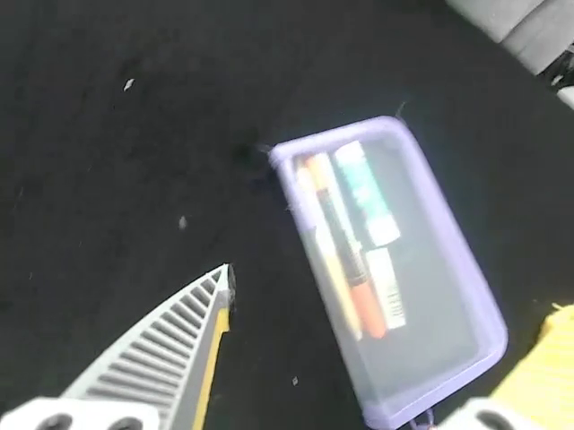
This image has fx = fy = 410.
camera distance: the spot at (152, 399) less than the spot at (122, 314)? yes
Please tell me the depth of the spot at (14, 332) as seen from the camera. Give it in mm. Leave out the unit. 261
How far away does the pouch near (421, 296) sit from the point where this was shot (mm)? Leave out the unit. 331
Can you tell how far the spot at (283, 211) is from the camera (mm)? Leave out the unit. 319
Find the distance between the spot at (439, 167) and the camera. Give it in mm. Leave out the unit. 358
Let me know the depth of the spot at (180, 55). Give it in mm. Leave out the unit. 324
